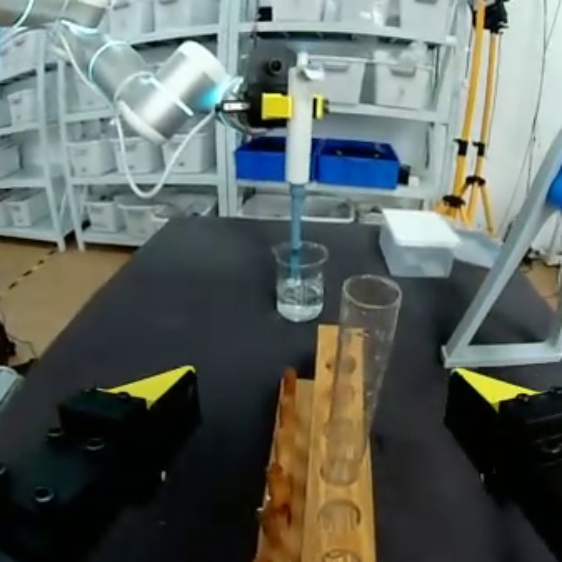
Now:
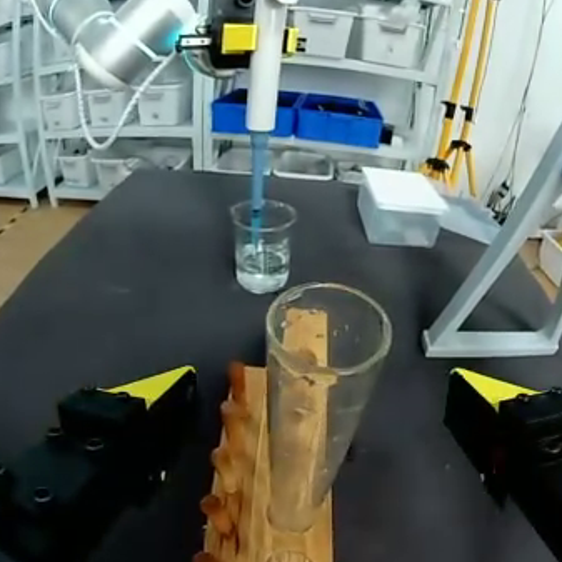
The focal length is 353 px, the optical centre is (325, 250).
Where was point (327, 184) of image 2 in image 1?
[350, 226]
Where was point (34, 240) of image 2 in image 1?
[63, 282]
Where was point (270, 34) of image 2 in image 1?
[303, 103]
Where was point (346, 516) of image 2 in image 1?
[380, 496]
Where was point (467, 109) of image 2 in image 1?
[479, 144]
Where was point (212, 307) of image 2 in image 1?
[258, 334]
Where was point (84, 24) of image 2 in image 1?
[125, 82]
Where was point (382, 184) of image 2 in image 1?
[400, 223]
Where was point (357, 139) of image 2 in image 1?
[376, 181]
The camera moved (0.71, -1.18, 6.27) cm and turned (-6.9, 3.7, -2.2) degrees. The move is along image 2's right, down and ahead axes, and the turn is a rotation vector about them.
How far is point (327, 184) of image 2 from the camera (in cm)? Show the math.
Match in image 1: (350, 226)
Lens distortion: small
Without the rotation = (350, 226) rotated by (6.9, -3.7, 2.2) degrees = (329, 183)
Shift in x = 329 − 327 = 2 px, too small to triangulate
Estimated depth ≈ 63.7 cm
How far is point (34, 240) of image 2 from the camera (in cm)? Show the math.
Match in image 1: (63, 282)
Lens distortion: too large to triangulate
Estimated depth ≈ 155.9 cm
